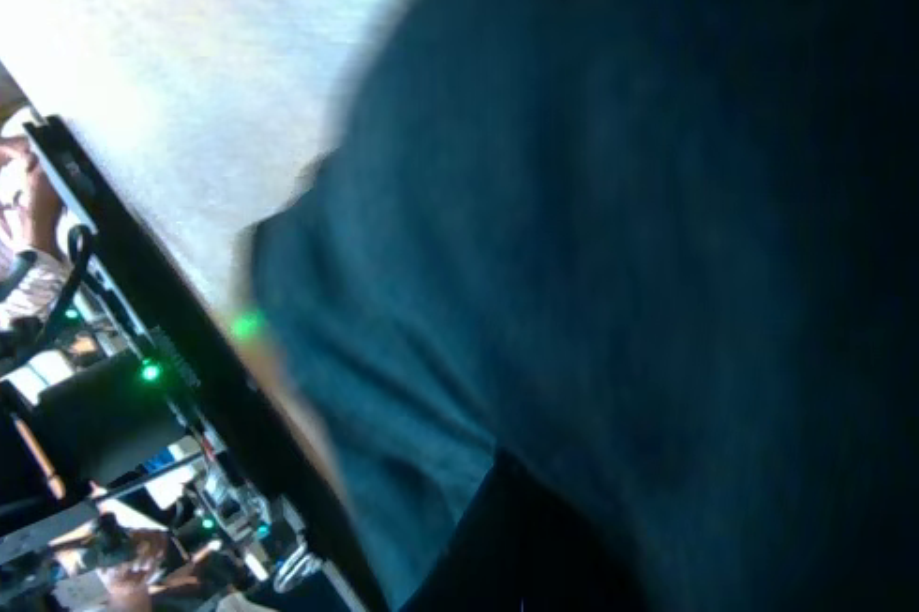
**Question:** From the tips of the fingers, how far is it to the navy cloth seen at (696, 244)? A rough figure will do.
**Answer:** That's about 5 centimetres.

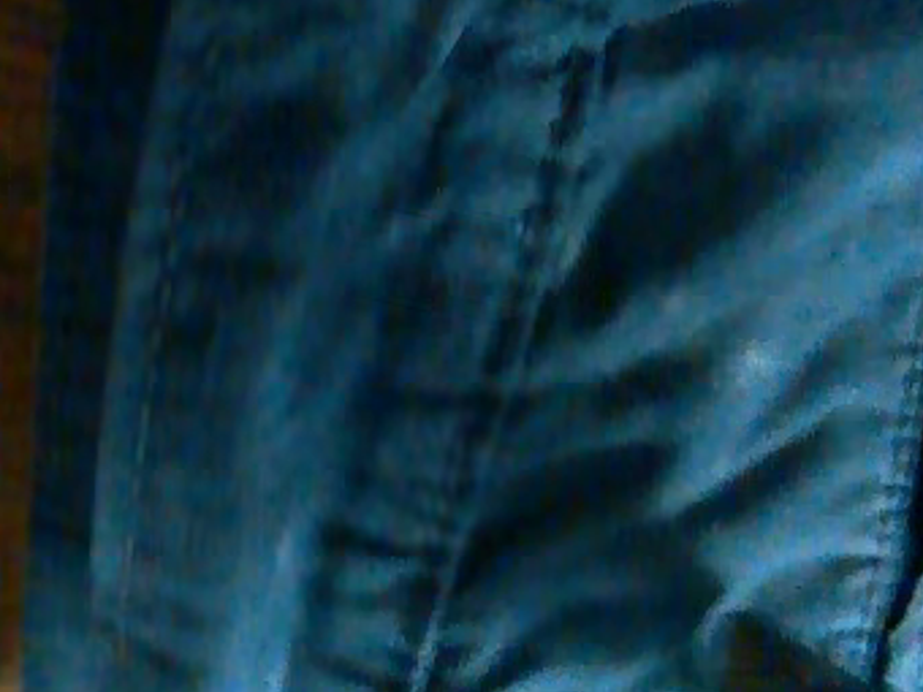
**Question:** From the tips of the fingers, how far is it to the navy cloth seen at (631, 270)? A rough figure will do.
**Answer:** That's about 6 centimetres.

